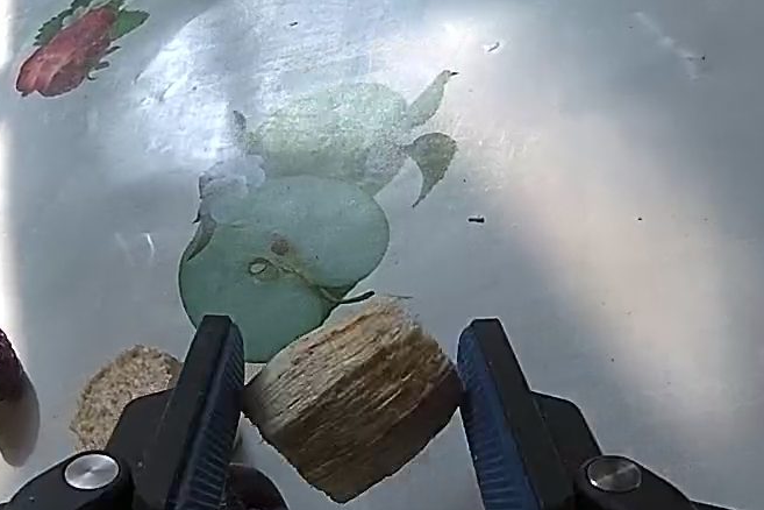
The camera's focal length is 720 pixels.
Verify: width of the tan chunk @ (356,413) > 7 centimetres?
Answer:
no
